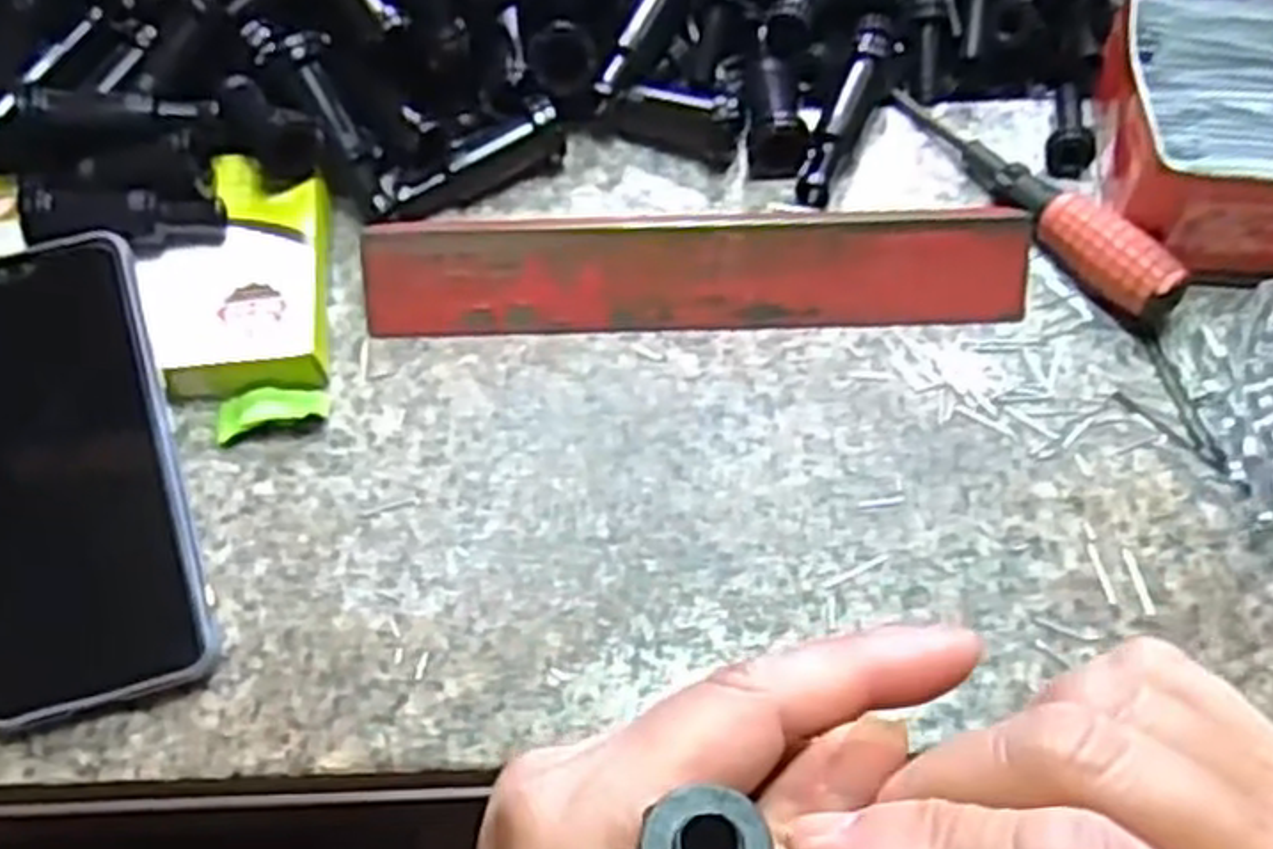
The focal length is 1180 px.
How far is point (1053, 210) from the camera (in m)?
0.416
